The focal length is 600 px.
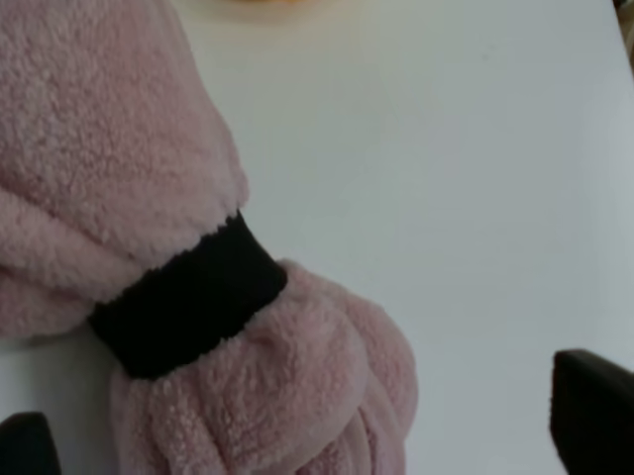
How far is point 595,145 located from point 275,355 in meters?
0.327

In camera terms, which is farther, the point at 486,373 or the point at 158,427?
the point at 486,373

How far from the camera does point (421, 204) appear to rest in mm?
305

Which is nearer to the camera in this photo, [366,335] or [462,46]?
[366,335]

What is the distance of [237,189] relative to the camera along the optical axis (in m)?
0.171

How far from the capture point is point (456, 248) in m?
0.312

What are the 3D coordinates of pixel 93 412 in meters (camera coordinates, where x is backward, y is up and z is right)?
(-0.201, -0.059, -0.074)

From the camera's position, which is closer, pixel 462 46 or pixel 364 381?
pixel 364 381

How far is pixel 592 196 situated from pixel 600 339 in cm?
9.2

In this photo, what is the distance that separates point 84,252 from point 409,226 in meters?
0.181

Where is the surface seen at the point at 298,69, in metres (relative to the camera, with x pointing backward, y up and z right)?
(-0.277, 0.076, -0.008)

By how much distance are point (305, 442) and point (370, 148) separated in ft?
0.547

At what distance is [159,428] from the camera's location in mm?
162

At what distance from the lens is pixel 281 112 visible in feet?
0.877

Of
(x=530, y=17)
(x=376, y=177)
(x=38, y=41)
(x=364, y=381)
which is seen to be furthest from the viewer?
(x=530, y=17)

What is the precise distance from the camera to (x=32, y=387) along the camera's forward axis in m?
0.192

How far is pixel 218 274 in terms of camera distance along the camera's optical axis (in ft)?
0.536

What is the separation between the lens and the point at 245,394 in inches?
6.20

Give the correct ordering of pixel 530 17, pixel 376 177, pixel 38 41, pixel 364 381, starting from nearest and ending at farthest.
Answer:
1. pixel 38 41
2. pixel 364 381
3. pixel 376 177
4. pixel 530 17

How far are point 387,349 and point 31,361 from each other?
0.370 feet

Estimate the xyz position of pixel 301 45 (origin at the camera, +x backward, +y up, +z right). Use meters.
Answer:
(-0.280, 0.088, -0.007)

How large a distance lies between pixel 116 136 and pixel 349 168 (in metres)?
0.152

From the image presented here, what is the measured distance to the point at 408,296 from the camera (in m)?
0.287
